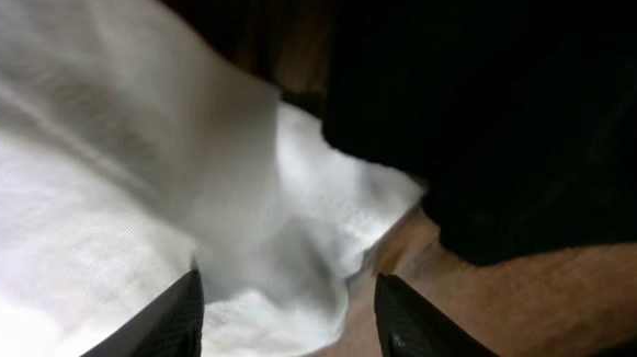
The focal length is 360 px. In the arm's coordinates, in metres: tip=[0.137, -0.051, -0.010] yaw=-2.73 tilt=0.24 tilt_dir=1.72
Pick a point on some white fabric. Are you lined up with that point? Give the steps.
White fabric: at (138, 163)
Spot straight below the gripper: (296, 289)
Error right in the picture ≈ -0.035 m
Error up in the picture ≈ 0.036 m
Picture right, in the arm's axes = (cos(yaw), sin(yaw)) = (cos(-2.73), sin(-2.73)) = (-0.916, -0.400)
Picture up, in the arm's axes = (-sin(yaw), cos(yaw)) = (0.400, -0.916)
Move = error right * picture right + error up * picture up = -0.035 * (-0.916, -0.400) + 0.036 * (0.400, -0.916) = (0.046, -0.019) m
Target = tip + move = (0.137, -0.051) + (0.046, -0.019) = (0.183, -0.070) m
Length of the move = sqrt(0.046^2 + (-0.019)^2) = 0.050 m
Lined up (within 0.02 m)? 0.050 >= 0.02, so no
